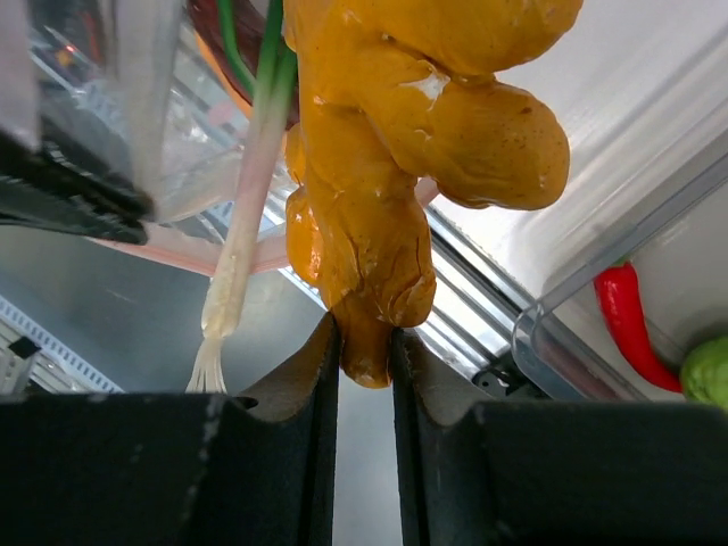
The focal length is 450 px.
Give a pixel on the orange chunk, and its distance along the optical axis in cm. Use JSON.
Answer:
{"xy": [387, 159], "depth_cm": 11.9}

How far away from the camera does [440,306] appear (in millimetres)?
431

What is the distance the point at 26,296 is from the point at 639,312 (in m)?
0.710

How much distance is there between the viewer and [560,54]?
30.7 centimetres

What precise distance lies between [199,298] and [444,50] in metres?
0.473

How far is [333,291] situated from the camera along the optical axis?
0.449ft

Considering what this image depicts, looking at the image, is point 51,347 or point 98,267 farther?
point 51,347

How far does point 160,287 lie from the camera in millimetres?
517

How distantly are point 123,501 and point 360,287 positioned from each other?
0.334 feet

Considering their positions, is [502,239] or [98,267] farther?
[98,267]

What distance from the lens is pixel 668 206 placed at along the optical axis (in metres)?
0.331

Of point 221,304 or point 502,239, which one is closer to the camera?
point 221,304

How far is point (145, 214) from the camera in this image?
0.388 feet

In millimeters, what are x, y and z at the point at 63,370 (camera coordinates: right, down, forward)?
(-442, 137, 635)

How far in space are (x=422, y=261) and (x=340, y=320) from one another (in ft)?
0.103

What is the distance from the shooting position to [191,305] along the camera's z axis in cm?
51.8

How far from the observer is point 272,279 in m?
0.476

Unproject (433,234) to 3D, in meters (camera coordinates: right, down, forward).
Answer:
(0.058, -0.036, 0.398)
